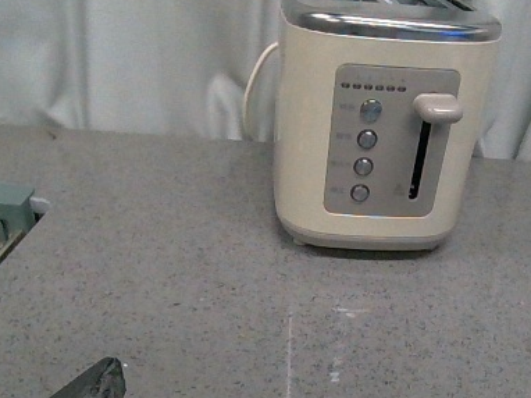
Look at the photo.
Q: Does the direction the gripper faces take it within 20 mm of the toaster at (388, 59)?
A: No
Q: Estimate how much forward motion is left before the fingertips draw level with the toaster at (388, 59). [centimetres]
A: 31.1
